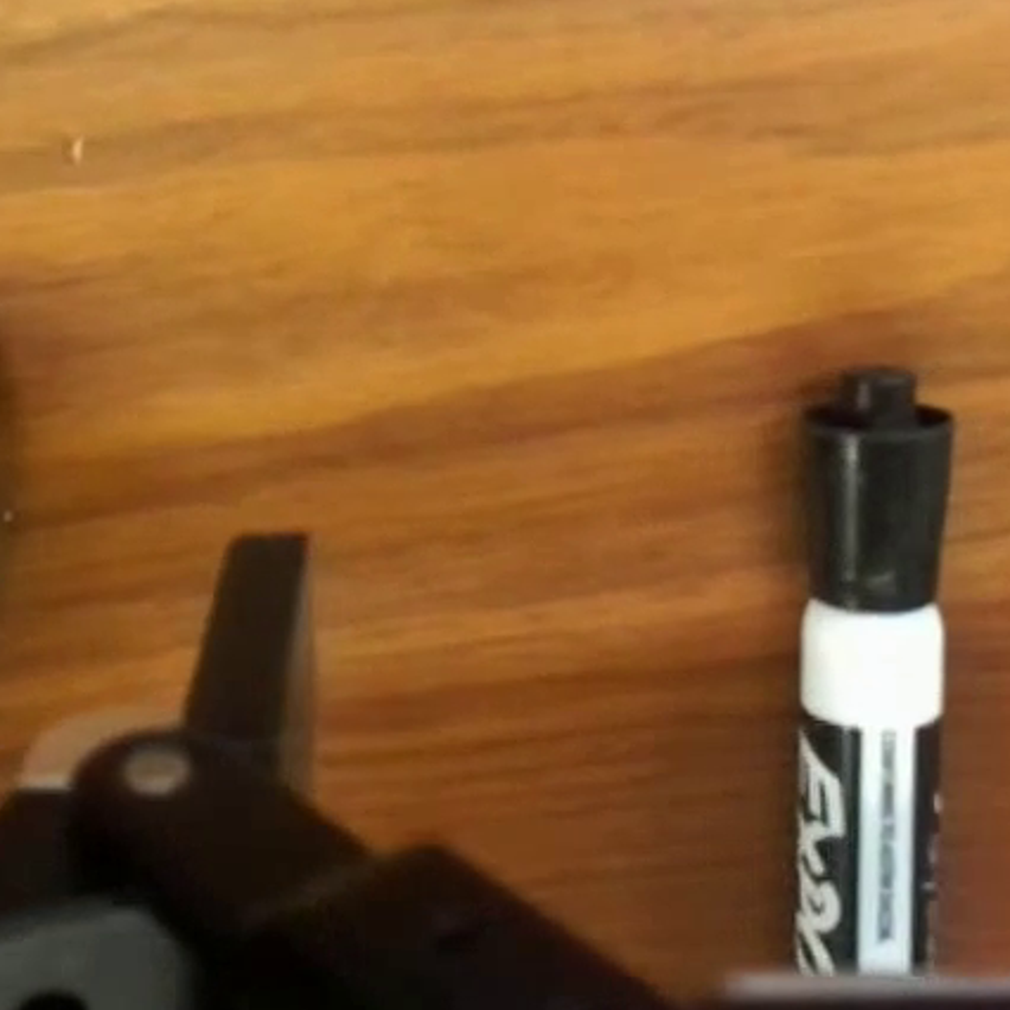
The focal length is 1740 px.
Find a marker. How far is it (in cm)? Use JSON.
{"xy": [873, 432], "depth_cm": 21.2}
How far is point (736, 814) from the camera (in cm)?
24.1
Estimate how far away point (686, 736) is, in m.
0.239
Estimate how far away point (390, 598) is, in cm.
23.8
